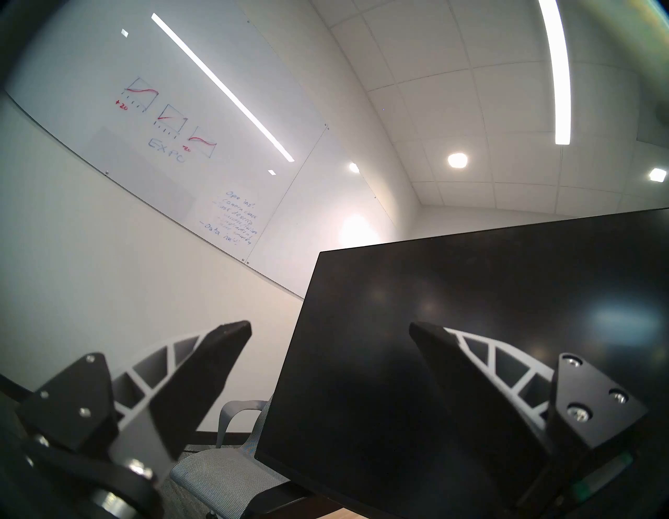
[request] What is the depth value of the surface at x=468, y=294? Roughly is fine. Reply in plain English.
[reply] Somewhere near 0.3m.
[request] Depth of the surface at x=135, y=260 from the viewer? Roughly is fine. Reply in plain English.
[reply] Estimated at 1.2m.
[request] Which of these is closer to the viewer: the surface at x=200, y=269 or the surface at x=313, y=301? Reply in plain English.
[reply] The surface at x=313, y=301 sits closer.
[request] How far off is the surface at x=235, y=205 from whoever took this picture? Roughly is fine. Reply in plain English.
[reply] That's 1.5m.
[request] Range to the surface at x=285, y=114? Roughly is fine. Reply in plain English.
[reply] About 1.6m from the camera.
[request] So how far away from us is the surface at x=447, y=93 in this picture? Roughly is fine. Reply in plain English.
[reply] The depth is 1.9m.
